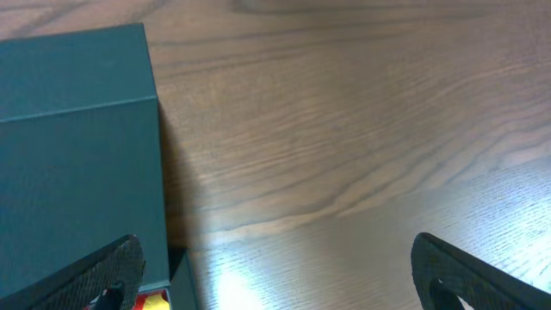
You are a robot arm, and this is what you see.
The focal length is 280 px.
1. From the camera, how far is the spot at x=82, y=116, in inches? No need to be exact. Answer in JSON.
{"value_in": 11}
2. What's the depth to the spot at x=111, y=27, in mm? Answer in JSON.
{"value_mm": 286}
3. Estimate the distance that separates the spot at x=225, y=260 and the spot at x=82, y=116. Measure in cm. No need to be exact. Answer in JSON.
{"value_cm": 21}
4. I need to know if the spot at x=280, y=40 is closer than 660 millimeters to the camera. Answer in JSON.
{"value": true}
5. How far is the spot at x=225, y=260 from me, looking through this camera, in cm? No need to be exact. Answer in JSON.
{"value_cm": 31}
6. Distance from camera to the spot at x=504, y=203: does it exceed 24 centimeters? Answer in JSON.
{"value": true}
